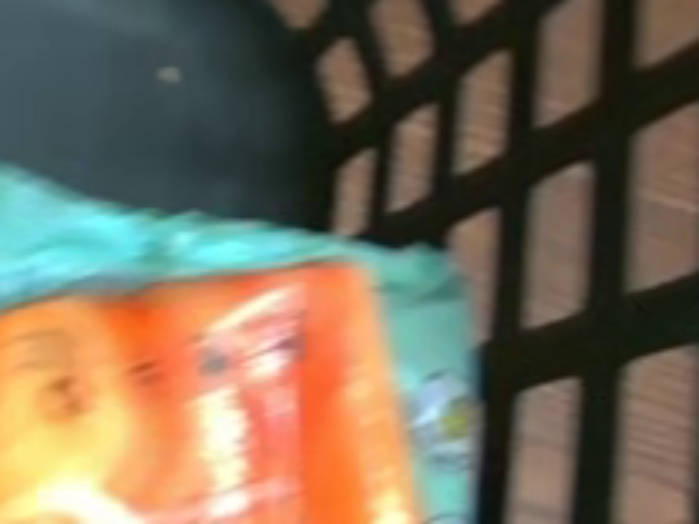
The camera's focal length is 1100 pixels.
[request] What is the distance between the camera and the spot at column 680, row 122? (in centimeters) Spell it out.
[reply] Seventeen centimetres.
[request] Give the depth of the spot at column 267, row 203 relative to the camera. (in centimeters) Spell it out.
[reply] Twenty-seven centimetres.
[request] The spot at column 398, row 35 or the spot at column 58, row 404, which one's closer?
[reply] The spot at column 58, row 404.
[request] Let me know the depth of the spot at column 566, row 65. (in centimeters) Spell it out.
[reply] Nineteen centimetres.
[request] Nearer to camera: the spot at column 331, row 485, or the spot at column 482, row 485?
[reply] The spot at column 331, row 485.
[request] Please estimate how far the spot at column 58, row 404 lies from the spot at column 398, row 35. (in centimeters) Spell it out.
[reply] Fifteen centimetres.
